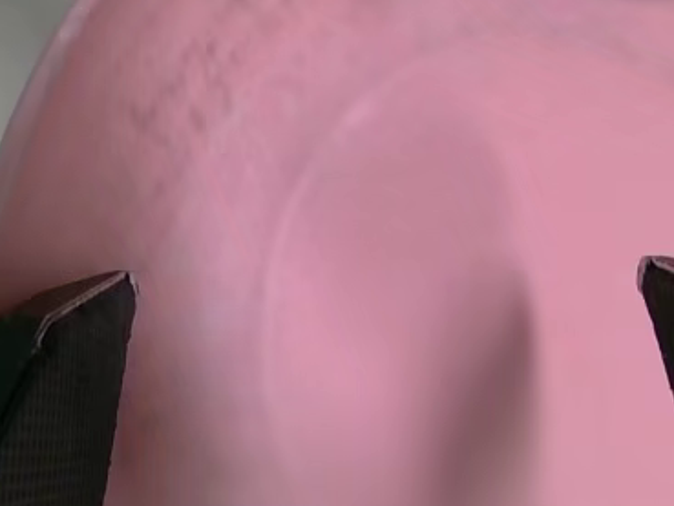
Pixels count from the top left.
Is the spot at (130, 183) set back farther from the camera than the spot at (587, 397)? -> no
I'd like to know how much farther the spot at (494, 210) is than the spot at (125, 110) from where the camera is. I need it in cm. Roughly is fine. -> 3
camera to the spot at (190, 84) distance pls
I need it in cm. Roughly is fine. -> 10
